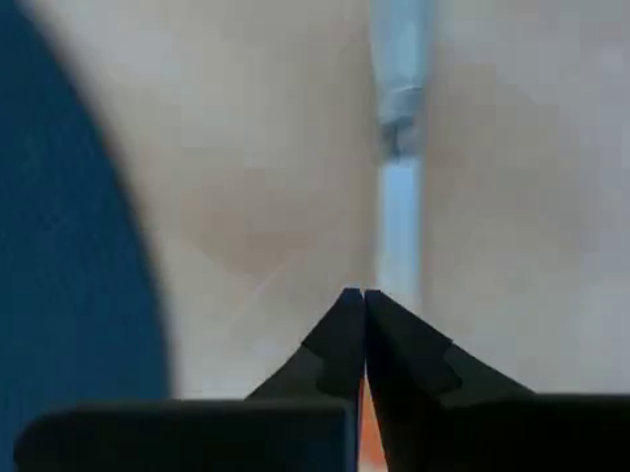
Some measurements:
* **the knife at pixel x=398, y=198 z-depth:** 11.9 cm
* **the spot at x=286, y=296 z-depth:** 13.3 cm
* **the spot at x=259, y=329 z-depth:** 13.7 cm
